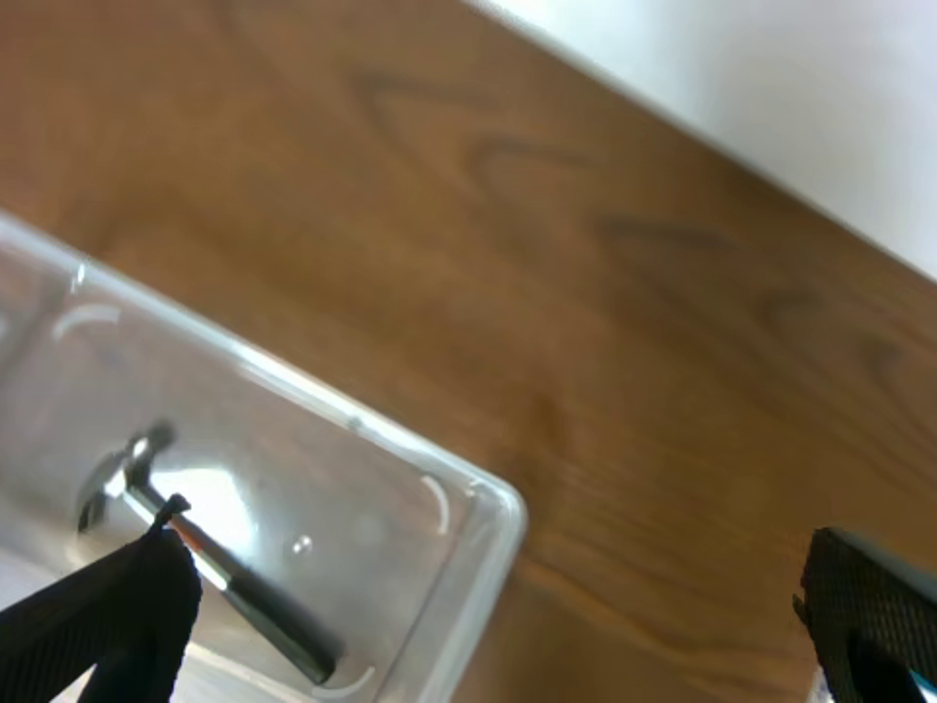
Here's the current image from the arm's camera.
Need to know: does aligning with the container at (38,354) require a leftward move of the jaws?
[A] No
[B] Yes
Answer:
[B]
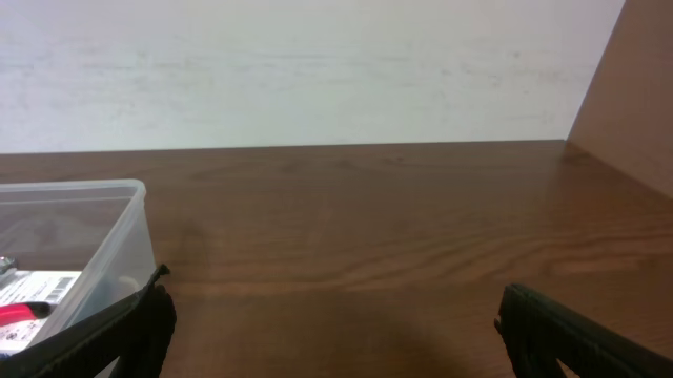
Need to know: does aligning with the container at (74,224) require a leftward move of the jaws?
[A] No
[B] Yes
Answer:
[B]
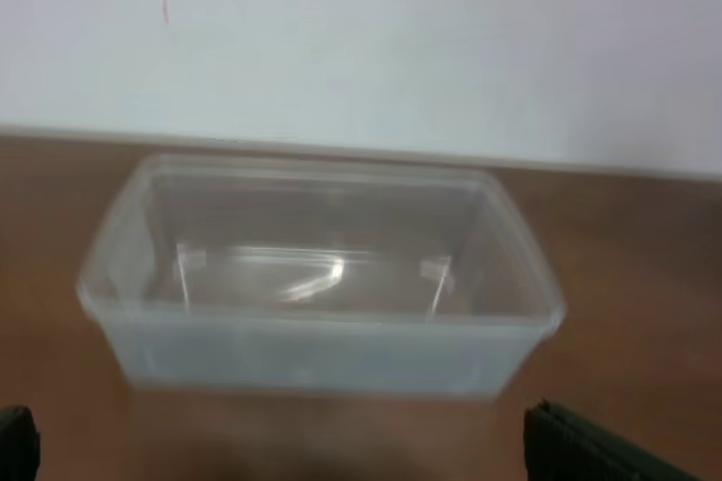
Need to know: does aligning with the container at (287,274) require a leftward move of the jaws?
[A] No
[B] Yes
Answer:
[B]
